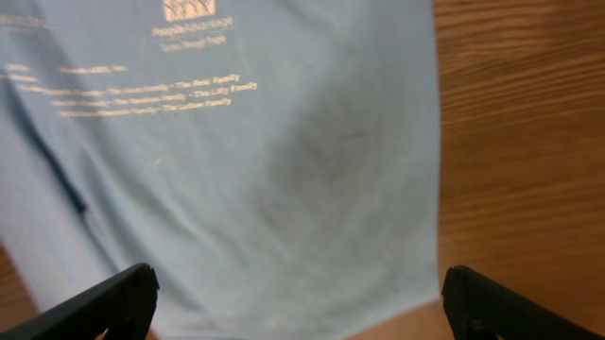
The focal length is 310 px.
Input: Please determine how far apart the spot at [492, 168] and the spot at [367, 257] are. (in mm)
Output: About 119 mm apart.
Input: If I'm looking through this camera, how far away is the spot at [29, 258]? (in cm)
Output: 31.5 cm, roughly.
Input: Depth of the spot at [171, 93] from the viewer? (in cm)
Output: Estimated at 24.0 cm.
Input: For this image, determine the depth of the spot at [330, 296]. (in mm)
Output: About 278 mm.
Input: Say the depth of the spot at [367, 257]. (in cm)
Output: Depth: 26.1 cm.
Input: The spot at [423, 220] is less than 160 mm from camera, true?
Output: no
